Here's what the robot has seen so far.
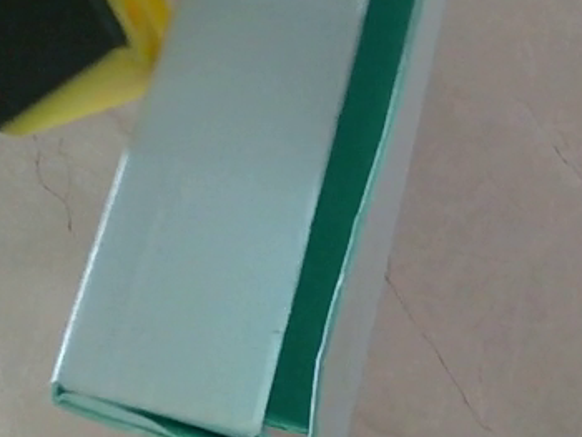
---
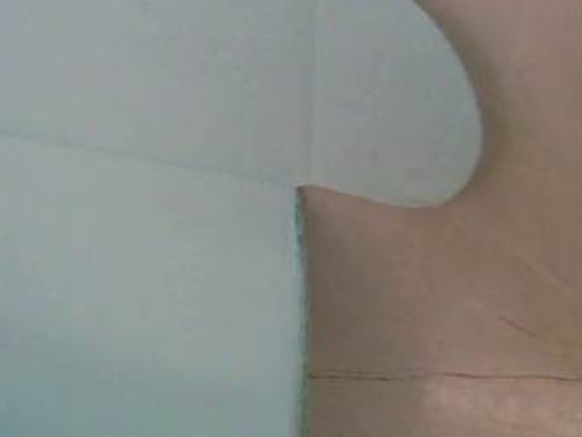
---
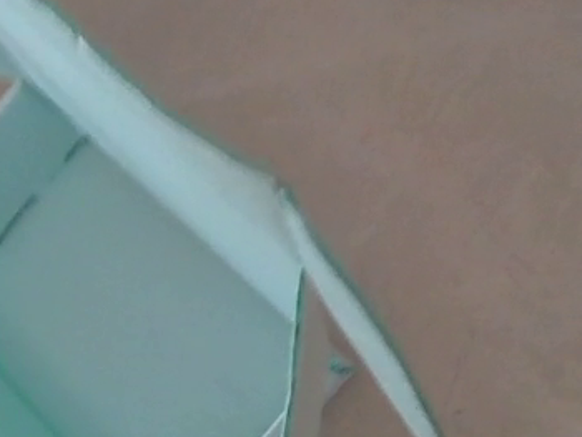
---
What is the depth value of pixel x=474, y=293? Somewhere near 0.229 meters.
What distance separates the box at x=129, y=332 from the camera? Roughly 0.255 meters.
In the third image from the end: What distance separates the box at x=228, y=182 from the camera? It's roughly 0.127 meters from the lens.
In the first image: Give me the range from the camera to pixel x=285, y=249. Depth: 0.123 meters.
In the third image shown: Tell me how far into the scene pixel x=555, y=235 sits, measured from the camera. 0.227 meters, roughly.
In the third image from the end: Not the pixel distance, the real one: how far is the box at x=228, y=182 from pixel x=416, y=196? Looks like 0.124 meters.
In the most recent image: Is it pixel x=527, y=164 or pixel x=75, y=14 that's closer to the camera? Pixel x=527, y=164.
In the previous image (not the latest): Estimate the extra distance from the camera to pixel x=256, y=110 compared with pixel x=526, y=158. 0.022 meters.
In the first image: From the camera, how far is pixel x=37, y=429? Maybe 0.216 meters.
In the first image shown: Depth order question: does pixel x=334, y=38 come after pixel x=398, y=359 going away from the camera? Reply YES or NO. NO.
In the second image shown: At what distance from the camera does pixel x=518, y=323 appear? Looks like 0.109 meters.
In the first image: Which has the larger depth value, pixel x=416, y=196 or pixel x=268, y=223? That's pixel x=416, y=196.
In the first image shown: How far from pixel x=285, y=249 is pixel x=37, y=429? My estimate is 0.140 meters.
